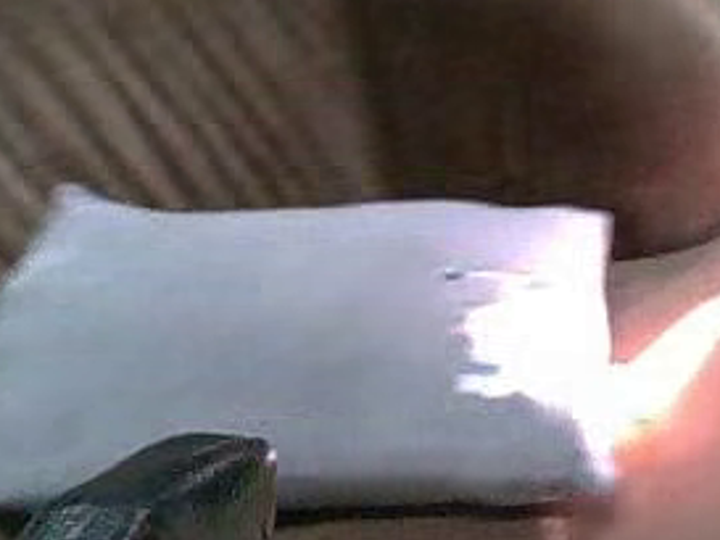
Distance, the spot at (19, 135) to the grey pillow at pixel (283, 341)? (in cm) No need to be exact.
About 33cm apart.
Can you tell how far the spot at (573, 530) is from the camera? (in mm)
Looks like 608mm.
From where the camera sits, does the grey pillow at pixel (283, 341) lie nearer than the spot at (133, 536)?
No.
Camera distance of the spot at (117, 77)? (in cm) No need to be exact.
It's roughly 89cm from the lens.
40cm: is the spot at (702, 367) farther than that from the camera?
Yes.
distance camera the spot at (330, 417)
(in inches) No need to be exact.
Depth: 25in.
